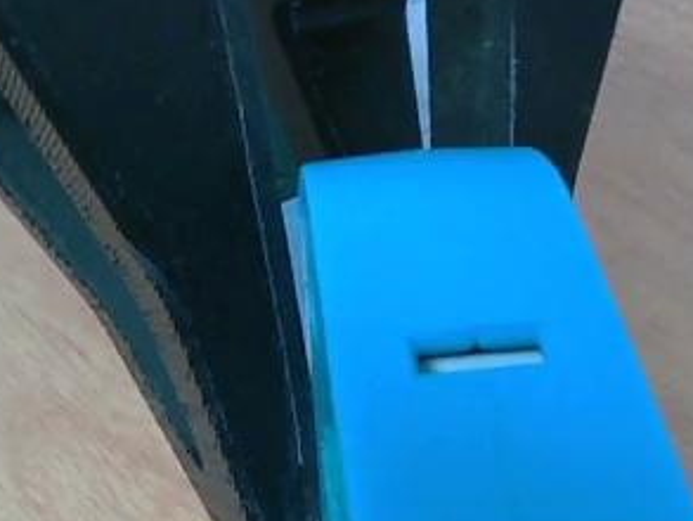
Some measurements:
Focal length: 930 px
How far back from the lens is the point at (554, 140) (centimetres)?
8.2
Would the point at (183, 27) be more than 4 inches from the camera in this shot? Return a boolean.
false
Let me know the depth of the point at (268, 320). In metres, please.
0.074
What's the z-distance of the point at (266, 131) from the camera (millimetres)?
68
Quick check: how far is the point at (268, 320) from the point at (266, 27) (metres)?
0.055
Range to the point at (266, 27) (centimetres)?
11.8
